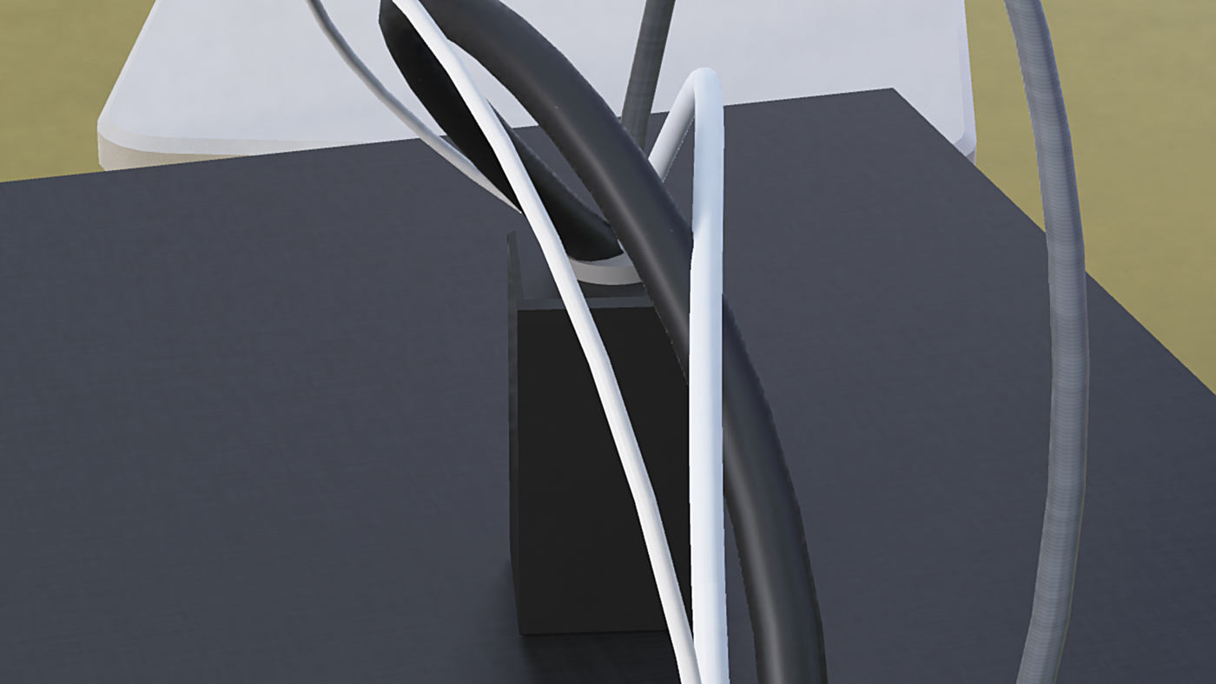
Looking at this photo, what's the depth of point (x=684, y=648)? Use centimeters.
About 65.1 cm.
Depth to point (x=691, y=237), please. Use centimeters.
About 74.4 cm.
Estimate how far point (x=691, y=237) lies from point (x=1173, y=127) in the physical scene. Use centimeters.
About 248.4 cm.
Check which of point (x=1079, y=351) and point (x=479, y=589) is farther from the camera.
Point (x=479, y=589).
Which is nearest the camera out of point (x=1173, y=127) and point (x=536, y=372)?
Point (x=536, y=372).
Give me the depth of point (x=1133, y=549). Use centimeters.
About 108.3 cm.
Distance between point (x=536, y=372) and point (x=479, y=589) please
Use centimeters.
About 8.6 cm.
